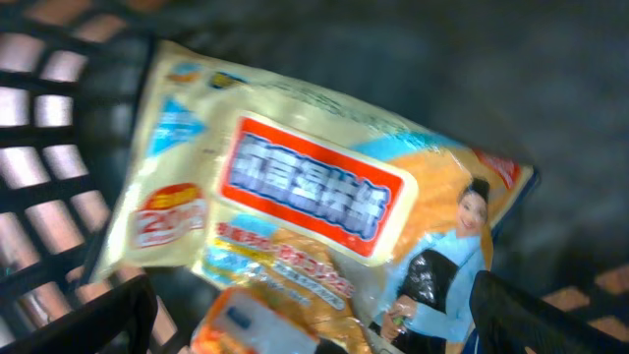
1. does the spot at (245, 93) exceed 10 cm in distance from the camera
yes
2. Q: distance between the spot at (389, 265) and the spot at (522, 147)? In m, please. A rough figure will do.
0.10 m
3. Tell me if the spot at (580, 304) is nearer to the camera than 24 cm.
yes
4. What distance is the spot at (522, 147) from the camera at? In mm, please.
175 mm
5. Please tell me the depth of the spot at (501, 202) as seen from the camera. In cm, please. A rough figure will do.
15 cm
